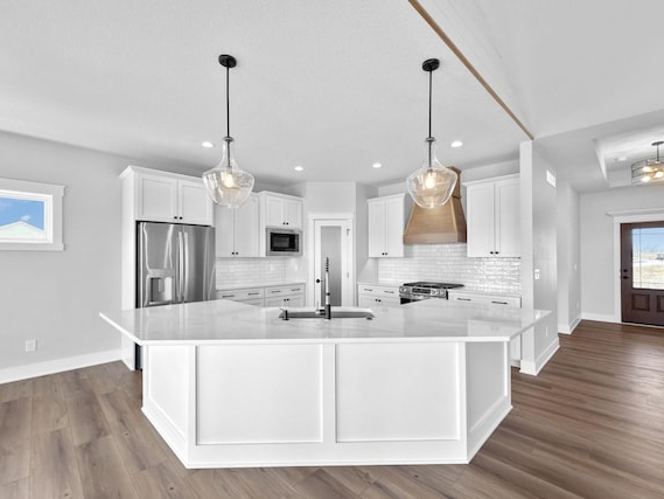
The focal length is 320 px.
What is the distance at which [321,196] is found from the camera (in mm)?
5876

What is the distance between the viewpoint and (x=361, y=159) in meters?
4.55

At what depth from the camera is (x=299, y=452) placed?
2.08 metres

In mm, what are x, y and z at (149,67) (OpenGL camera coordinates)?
(-1280, 1281, -2292)

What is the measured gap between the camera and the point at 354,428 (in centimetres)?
209

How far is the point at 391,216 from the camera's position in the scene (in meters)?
5.76

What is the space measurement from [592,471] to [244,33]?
3431mm

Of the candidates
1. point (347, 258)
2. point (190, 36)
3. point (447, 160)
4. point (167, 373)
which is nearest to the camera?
point (190, 36)

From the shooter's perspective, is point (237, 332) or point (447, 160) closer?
point (237, 332)

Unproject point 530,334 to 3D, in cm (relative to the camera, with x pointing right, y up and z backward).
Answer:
(224, -96, -366)

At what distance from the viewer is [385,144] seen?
12.9 ft

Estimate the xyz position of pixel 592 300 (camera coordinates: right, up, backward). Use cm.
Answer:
(535, -105, -665)

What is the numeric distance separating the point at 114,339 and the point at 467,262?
513 centimetres

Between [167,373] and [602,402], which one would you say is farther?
[602,402]

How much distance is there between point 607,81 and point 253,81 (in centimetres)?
298

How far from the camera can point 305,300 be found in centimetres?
577

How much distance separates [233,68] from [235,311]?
73.2 inches

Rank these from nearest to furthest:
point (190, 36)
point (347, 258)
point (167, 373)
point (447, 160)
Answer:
point (190, 36) → point (167, 373) → point (447, 160) → point (347, 258)

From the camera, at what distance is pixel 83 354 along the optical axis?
3985 millimetres

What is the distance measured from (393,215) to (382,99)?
10.2ft

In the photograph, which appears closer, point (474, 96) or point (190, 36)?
point (190, 36)

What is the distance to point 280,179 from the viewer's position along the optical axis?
5.62m

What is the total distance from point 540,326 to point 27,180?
618 centimetres
